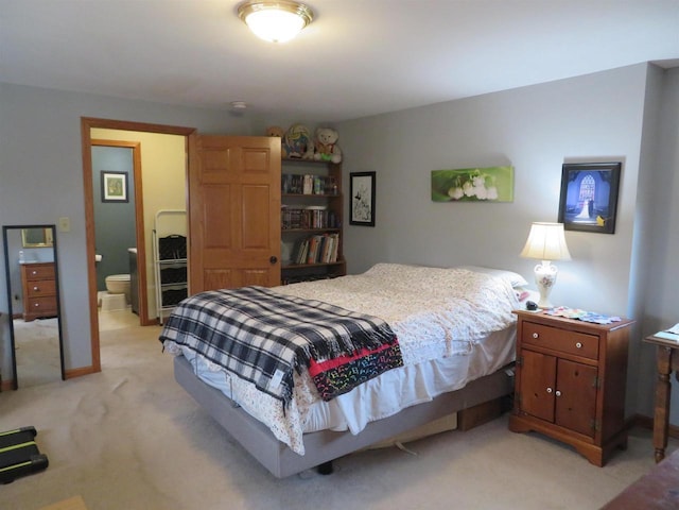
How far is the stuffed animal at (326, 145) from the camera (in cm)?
491.0
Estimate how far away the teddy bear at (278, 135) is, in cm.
452.3
